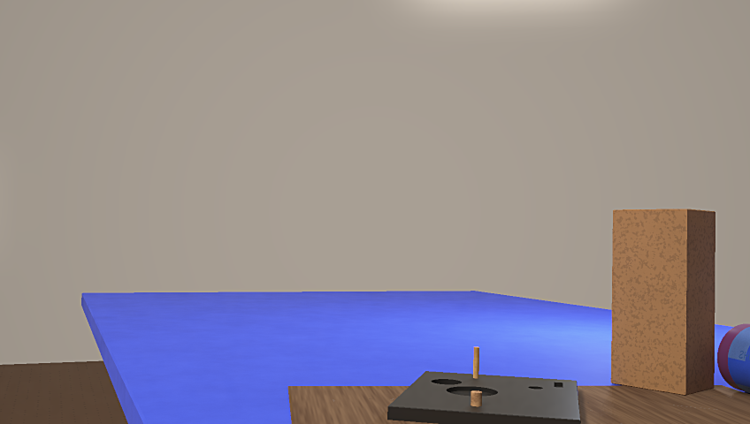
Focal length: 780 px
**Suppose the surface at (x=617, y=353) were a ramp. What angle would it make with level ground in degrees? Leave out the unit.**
90

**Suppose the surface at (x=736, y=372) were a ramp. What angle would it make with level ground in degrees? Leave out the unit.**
72

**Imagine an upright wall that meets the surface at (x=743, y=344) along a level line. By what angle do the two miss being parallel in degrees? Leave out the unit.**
32

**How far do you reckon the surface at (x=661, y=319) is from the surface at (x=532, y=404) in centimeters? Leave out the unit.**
19.1

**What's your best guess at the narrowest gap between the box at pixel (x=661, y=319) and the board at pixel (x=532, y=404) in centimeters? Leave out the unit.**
6.3

